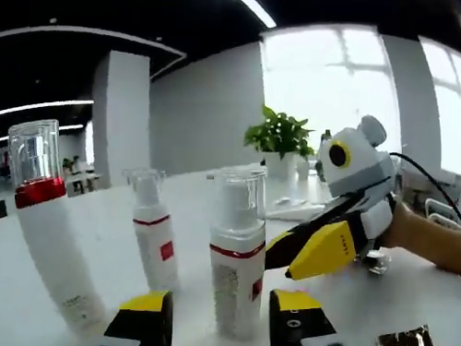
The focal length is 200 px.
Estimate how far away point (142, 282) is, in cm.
19.7
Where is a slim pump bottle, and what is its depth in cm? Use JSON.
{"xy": [153, 238], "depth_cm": 15.5}
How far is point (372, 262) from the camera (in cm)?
18.9
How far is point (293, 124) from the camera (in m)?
0.875
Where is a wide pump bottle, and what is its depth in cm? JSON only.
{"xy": [238, 252], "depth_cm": 10.3}
